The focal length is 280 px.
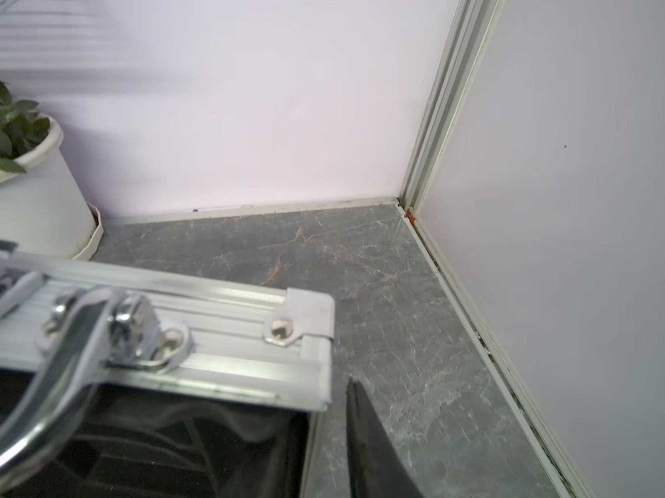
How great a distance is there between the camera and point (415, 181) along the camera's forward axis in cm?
52.4

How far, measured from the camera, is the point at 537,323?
1.106 ft

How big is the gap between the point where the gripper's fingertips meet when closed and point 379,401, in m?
0.227

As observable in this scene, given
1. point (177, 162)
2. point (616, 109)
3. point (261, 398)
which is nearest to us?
point (261, 398)

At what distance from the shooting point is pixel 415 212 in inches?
21.44

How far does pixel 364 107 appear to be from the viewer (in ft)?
1.414

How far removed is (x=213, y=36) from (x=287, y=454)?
406mm

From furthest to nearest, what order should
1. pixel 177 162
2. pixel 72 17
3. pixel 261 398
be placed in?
pixel 177 162 → pixel 72 17 → pixel 261 398

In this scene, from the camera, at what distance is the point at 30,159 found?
0.833 ft

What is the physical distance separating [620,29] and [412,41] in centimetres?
21.9

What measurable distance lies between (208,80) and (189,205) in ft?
0.626

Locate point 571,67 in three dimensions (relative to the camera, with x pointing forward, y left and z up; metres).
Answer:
(0.281, -0.230, 0.164)

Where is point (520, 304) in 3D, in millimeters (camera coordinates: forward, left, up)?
(356, -228, -63)

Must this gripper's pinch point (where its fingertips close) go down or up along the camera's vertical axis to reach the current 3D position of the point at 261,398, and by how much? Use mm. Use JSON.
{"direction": "up", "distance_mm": 18}

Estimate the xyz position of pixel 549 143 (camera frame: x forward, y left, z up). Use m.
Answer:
(0.308, -0.228, 0.104)

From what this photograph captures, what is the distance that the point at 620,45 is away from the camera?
0.245 m

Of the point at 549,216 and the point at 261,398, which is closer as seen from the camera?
the point at 261,398

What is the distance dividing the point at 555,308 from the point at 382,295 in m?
0.185

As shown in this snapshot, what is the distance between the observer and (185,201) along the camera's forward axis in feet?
1.477

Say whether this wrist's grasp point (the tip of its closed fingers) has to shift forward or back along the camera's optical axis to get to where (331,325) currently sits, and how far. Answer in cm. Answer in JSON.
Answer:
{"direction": "back", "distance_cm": 2.2}

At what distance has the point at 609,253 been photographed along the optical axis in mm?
268

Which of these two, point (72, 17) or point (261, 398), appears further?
point (72, 17)

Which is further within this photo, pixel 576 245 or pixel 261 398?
pixel 576 245

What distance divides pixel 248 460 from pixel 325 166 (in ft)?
1.487

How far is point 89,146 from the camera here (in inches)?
14.18

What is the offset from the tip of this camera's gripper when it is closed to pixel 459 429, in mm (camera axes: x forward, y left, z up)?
(191, -129, -117)

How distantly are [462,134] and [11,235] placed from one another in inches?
22.13
